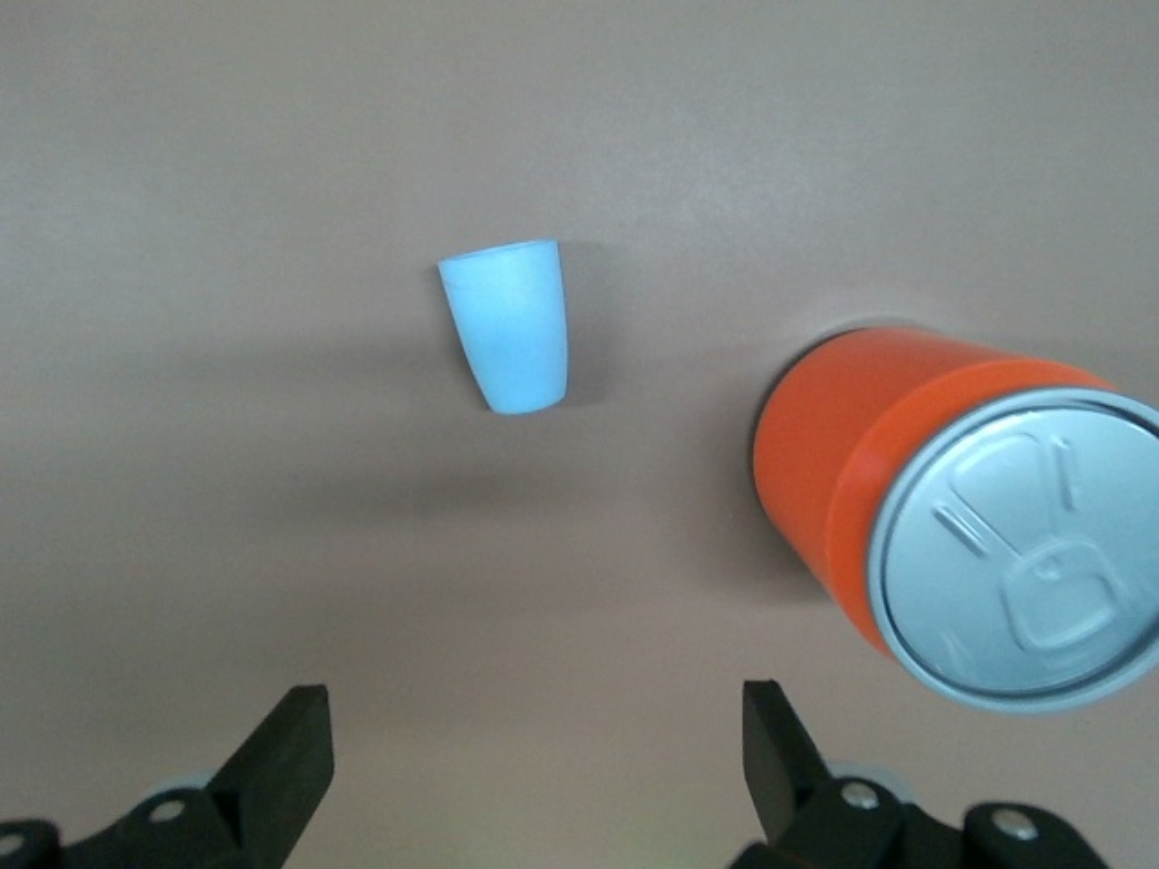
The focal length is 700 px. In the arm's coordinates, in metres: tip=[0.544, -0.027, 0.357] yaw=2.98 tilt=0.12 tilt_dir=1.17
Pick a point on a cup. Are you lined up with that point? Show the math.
Cup: pixel (504, 290)
Spot straight below the gripper: (578, 405)
Error right in the image ≈ -0.041 m
Error up in the image ≈ 0.085 m
Image right, in the arm's axes = (cos(yaw), sin(yaw)) = (cos(2.98), sin(2.98)) = (-0.987, 0.161)
Image up, in the arm's axes = (-sin(yaw), cos(yaw)) = (-0.161, -0.987)
Move = error right × image right + error up × image up = -0.041 × (-0.987, 0.161) + 0.085 × (-0.161, -0.987) = (0.027, -0.090) m
Target = tip + move = (0.544, -0.027) + (0.027, -0.090) = (0.571, -0.117) m
Length of the move = √(0.027² + (-0.090)²) = 0.094 m
Lined up (within 0.02 m)? 0.094 ≥ 0.02, so no
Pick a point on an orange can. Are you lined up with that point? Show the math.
Orange can: pixel (964, 487)
Spot straight below the gripper: (578, 405)
Error right in the image ≈ 0.182 m
Error up in the image ≈ -0.002 m
Image right, in the arm's axes = (cos(yaw), sin(yaw)) = (cos(2.98), sin(2.98)) = (-0.987, 0.161)
Image up, in the arm's axes = (-sin(yaw), cos(yaw)) = (-0.161, -0.987)
Move = error right × image right + error up × image up = 0.182 × (-0.987, 0.161) + (-0.002) × (-0.161, -0.987) = (-0.179, 0.031) m
Target = tip + move = (0.544, -0.027) + (-0.179, 0.031) = (0.365, 0.004) m
Length of the move = √((-0.179)² + 0.031²) = 0.182 m
Lined up (within 0.02 m)? 0.182 ≥ 0.02, so no
